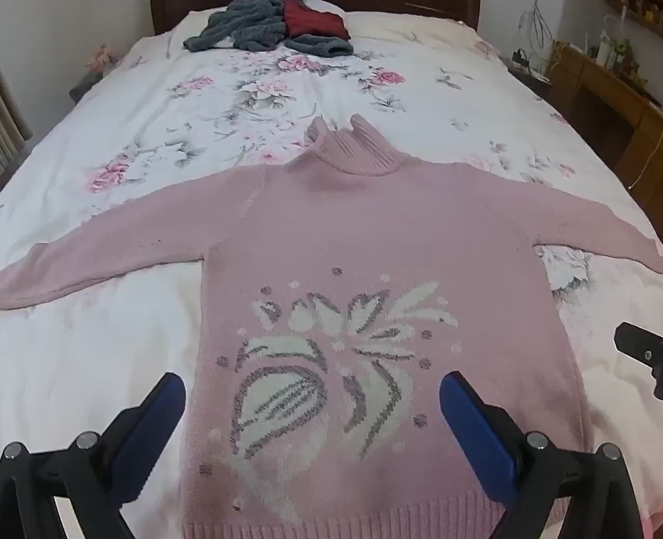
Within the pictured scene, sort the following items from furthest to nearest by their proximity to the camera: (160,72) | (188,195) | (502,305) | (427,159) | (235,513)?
(160,72), (427,159), (188,195), (502,305), (235,513)

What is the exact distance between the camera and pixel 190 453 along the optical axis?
8.25 inches

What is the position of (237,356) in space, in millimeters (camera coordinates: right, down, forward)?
(-89, 82, 278)

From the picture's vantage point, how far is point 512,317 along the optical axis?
319mm

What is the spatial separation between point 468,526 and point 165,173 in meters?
0.636

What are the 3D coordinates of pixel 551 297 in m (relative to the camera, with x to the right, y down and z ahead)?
(0.290, 0.031, 0.333)

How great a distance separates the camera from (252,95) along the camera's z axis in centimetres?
64.9

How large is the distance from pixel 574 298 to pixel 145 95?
41.63 inches

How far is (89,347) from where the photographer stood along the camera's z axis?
266mm

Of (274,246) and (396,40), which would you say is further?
(396,40)

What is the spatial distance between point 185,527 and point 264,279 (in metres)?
0.271

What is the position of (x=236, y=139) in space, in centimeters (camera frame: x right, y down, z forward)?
(-17.5, -25.0, 53.3)

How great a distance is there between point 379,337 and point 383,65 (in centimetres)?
85.3

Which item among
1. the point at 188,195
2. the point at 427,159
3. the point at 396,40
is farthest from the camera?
the point at 396,40

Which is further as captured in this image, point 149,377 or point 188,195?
point 188,195

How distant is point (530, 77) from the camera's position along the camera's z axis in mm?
1290

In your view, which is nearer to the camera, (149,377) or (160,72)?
(149,377)

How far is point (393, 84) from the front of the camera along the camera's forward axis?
2.343ft

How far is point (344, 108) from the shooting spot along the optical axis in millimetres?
627

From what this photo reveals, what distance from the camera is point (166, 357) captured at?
271 mm

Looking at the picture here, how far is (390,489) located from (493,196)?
1.447 ft

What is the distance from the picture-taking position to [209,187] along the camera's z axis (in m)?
0.437

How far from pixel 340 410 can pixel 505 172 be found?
50.7 cm
